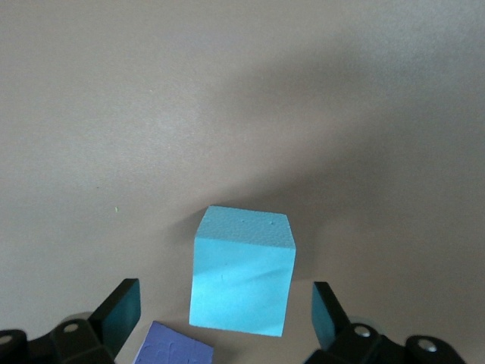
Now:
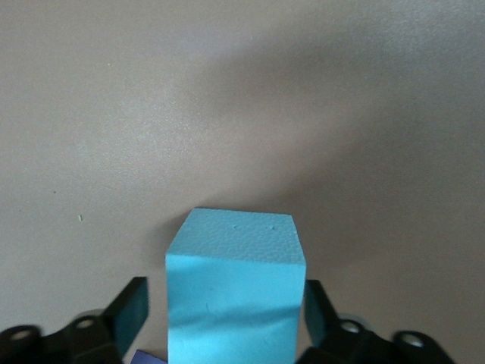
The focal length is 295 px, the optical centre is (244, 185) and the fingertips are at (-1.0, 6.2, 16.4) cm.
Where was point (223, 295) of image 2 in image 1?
[234, 269]
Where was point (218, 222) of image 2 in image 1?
[230, 217]
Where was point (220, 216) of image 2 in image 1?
[231, 212]
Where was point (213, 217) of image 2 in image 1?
[225, 213]
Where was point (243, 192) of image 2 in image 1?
[251, 190]
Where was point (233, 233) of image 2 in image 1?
[242, 225]
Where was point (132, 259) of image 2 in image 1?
[156, 245]
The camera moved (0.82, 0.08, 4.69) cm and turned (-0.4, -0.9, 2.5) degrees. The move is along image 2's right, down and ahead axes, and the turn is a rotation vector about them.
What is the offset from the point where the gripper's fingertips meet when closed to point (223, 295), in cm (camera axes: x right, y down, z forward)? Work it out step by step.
Match in image 1: (234, 269)
Lens distortion: small
Corrected for the turn = (234, 269) rotated by (0.4, 0.9, -2.5) degrees = (242, 267)
Disparity in y = 267 − 295 = -28 px
Pixels from centre = 267 − 185 = 82 px
Depth = (focal length × move down − pixels from centre × move ahead) / disparity = (295 × 0.08 − 82 × 4.69) / (-28) = (23.6 − 384.58) / (-28) = -360.98 / (-28) = 12.9 cm
Right of the camera = (x − centre x) × depth / focal length = (223 − 244) × 12.9 / 295 = -0.9 cm
Down from the camera = (y − centre y) × depth / focal length = (295 − 185) × 12.9 / 295 = 4.8 cm
Offset = (right, down, depth) − fingertips = (-0.9, 4.8, 12.9) − (-1.0, 6.2, 16.4) = (0.1, -1.4, -3.5) cm
Between the fingers? maybe
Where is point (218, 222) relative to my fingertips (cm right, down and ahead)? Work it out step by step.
Match in image 1: (230, 217)
Lens distortion: small
Corrected for the turn = (230, 217) rotated by (0.4, 0.9, -2.5) degrees = (236, 215)
Disparity in x = 236 − 218 = 18 px
Pixels from centre = 236 − 244 = -8 px
Depth = (focal length × move right − pixels from centre × move ahead) / disparity = (295 × 0.82 − (-8) × 4.69) / 18 = (241.9 − (-37.52)) / 18 = 279.42 / 18 = 15.5 cm
Right of the camera = (x − centre x) × depth / focal length = (218 − 244) × 15.5 / 295 = -1.4 cm
Down from the camera = (y − centre y) × depth / focal length = (222 − 185) × 15.5 / 295 = 1.9 cm
Offset = (right, down, depth) − fingertips = (-1.4, 1.9, 15.5) − (-1.0, 6.2, 16.4) = (-0.4, -4.3, -0.9) cm
Between the fingers? no
